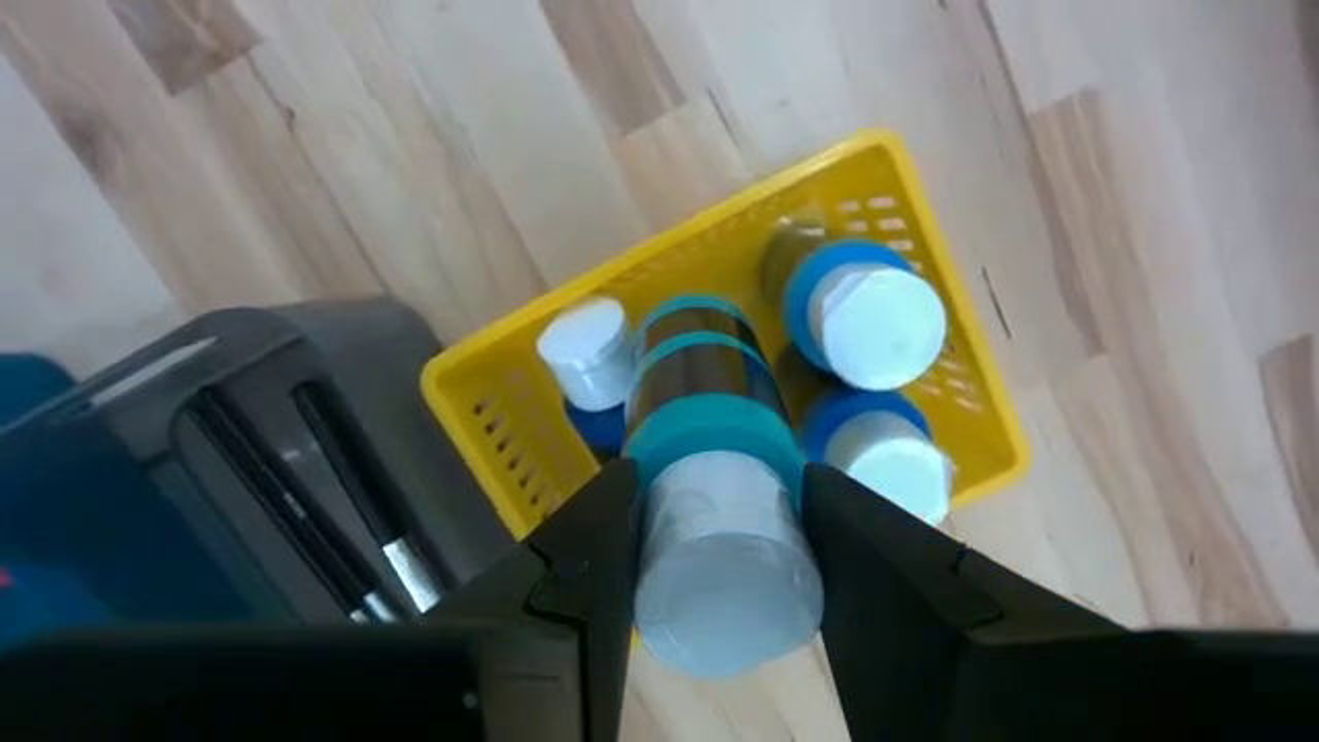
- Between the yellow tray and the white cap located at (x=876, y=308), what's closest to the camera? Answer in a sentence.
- Of the yellow tray and the white cap located at (x=876, y=308), the shallower in depth is the white cap.
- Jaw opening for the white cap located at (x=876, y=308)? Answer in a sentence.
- A gripper closing on the white cap located at (x=876, y=308) needs an opening of about 0.029 m.
